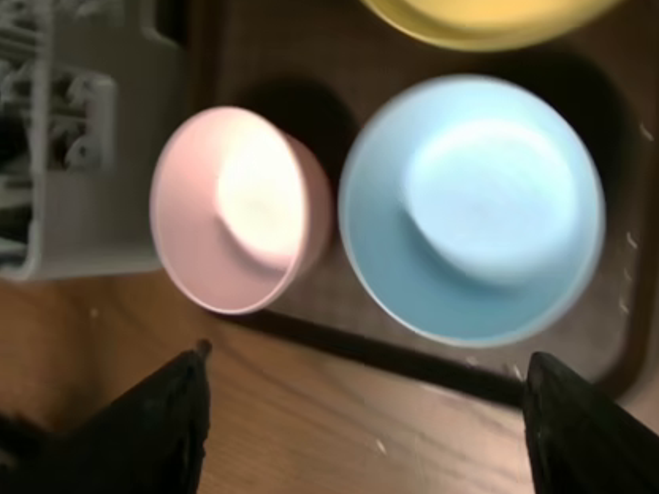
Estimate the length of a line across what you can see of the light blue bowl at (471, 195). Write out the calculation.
Real size ≈ 12.3 cm
Opposite edges: (375, 115), (568, 308)
Size in pixels = sqrt((568 - 375)^2 + (308 - 115)^2) = 273 px
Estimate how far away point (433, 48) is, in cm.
28.3
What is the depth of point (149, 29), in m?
0.351
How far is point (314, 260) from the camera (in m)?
0.306
